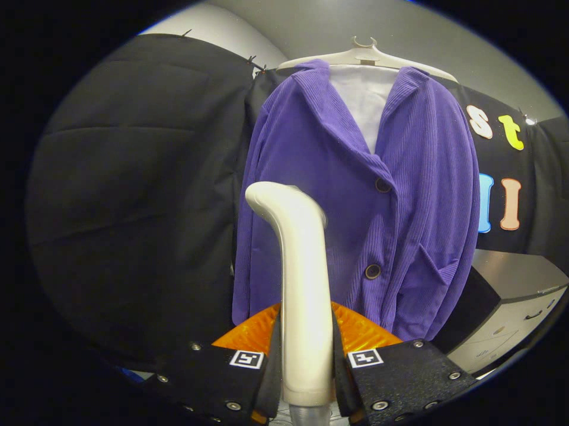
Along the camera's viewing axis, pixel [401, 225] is 20.7 centimeters out.
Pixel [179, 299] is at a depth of 68.8 centimeters.
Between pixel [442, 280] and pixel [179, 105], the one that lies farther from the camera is pixel [179, 105].
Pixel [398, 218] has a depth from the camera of 20.5 centimeters.
